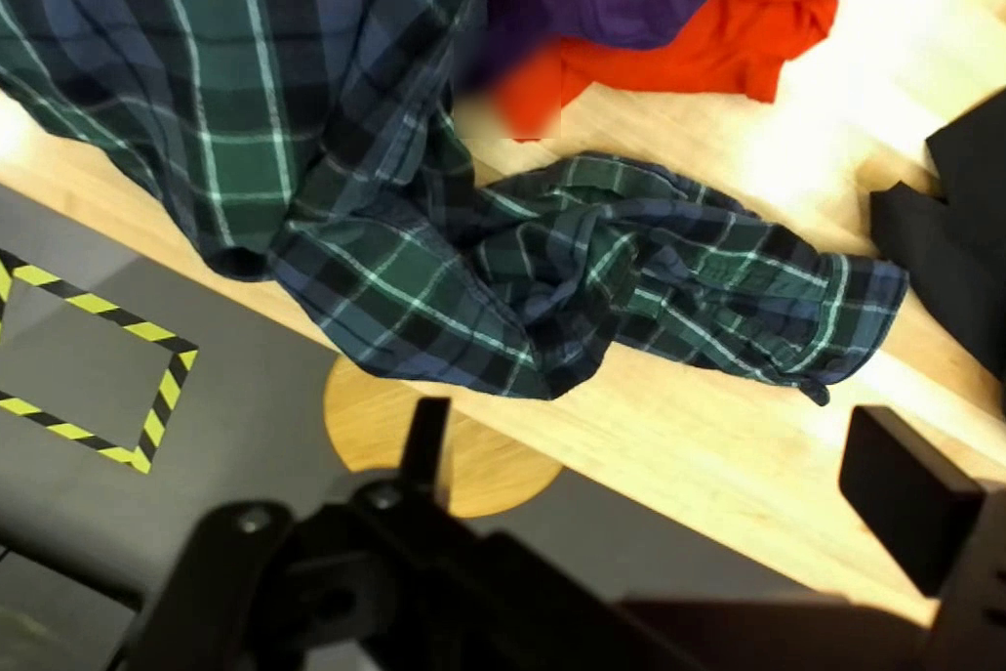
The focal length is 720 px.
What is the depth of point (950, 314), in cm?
46.3
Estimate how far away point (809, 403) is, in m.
0.510
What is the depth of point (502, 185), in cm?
43.5
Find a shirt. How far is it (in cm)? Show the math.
Location: (743, 35)
Edges: (496, 87), (822, 38)
Size in the image = sqrt((822 - 496)**2 + (87 - 38)**2) = 330 px
Actual size ~ 17.6 cm
Distance = focal length * actual size / size in the image = 720 * 17.6 / 330 = 38.4 cm
